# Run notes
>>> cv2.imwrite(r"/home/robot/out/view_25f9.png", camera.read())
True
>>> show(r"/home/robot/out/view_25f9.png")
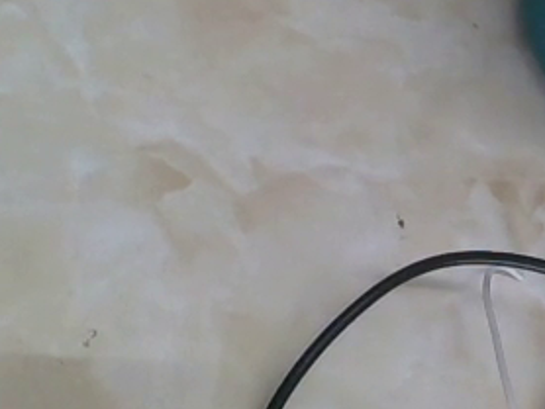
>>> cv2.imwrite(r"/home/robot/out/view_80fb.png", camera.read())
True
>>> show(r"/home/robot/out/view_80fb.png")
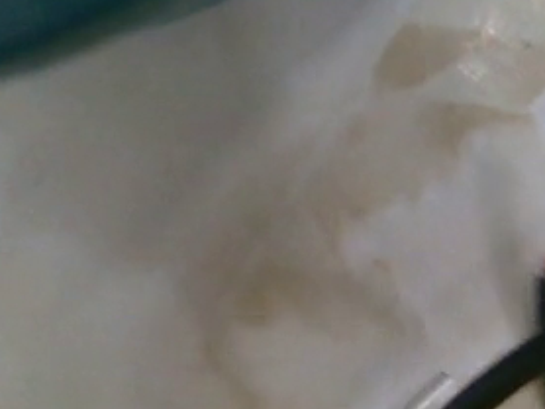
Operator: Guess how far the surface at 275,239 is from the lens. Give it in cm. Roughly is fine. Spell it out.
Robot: ten centimetres
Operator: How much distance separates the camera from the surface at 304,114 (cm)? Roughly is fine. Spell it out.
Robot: ten centimetres
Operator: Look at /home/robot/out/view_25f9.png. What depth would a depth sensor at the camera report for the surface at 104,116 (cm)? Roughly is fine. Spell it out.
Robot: nineteen centimetres
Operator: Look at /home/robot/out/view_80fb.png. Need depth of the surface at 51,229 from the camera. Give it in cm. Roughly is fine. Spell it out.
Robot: ten centimetres
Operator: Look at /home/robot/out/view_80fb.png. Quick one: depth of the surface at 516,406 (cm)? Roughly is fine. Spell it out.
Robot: ten centimetres
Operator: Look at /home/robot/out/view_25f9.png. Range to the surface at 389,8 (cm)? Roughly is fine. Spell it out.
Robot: twenty-two centimetres
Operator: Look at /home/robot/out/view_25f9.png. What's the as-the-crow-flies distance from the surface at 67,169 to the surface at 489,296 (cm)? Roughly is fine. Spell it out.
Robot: eleven centimetres
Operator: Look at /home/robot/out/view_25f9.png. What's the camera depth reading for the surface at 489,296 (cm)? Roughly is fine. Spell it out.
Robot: twenty centimetres
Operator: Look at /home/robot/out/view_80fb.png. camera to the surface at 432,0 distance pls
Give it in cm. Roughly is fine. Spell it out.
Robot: ten centimetres
